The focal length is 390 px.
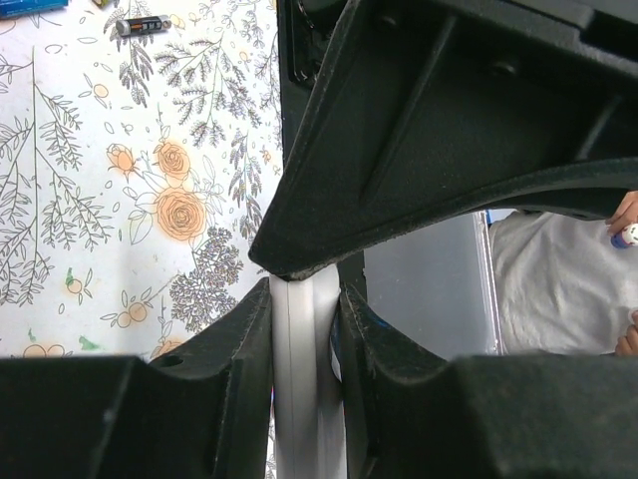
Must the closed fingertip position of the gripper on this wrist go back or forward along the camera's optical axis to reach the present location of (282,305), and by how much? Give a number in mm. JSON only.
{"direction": "back", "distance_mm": 30}

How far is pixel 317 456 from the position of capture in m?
0.121

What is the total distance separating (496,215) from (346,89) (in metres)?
1.236

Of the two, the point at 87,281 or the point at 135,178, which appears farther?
the point at 135,178

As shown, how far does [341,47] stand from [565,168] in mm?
57

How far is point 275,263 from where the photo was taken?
0.367ft

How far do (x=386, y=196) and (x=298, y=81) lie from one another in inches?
13.79

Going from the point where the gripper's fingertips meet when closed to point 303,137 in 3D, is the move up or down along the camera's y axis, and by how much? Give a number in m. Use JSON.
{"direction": "up", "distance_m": 0.046}

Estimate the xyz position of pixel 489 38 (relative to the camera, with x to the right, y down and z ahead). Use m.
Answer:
(0.038, -0.044, 0.083)

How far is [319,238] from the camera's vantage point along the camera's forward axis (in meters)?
0.108

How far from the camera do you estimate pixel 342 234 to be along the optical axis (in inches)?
4.19

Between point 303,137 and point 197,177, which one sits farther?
point 197,177

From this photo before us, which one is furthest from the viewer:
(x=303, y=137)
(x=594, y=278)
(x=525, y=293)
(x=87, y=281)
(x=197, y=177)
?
(x=525, y=293)

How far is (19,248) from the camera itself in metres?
0.216

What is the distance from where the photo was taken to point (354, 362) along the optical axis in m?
0.081

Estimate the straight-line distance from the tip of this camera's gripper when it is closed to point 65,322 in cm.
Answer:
16.5

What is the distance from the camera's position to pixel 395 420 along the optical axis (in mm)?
54

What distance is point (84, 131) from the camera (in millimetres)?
250

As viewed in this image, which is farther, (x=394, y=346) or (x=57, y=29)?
(x=57, y=29)

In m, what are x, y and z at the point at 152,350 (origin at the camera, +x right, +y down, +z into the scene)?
(-0.107, 0.072, 0.261)

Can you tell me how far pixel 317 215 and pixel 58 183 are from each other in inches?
8.01

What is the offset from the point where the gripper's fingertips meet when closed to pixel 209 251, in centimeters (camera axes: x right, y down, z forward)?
(-7.8, -1.1, 15.7)

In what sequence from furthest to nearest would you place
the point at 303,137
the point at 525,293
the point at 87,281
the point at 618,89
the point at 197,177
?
the point at 525,293 → the point at 197,177 → the point at 87,281 → the point at 303,137 → the point at 618,89

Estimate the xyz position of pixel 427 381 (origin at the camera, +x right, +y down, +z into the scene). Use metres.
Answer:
(0.012, 0.015, 0.042)

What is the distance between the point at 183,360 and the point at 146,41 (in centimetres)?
29.7

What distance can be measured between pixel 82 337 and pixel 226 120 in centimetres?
20.5

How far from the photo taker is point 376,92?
97mm
